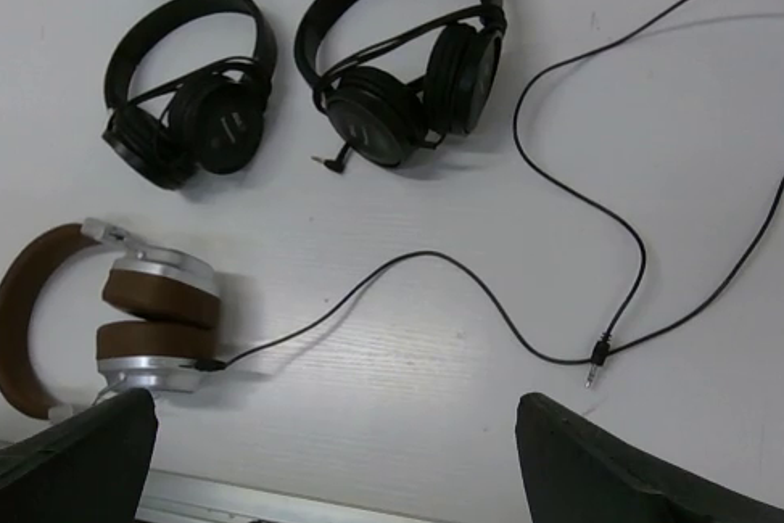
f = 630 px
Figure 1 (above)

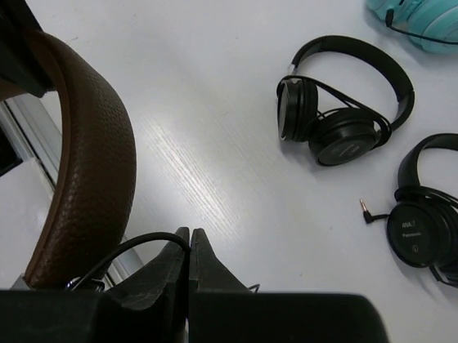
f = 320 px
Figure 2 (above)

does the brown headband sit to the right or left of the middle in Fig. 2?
left
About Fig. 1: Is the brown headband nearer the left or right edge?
left
